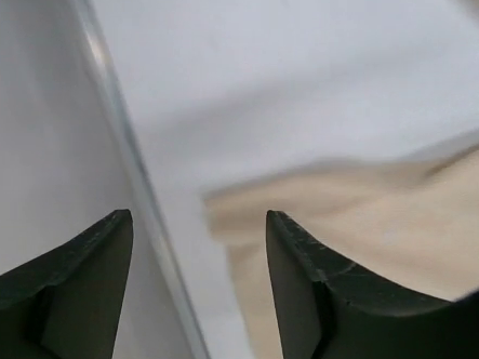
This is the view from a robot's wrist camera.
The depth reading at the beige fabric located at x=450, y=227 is 0.197 m.
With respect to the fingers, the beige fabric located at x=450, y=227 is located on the right.
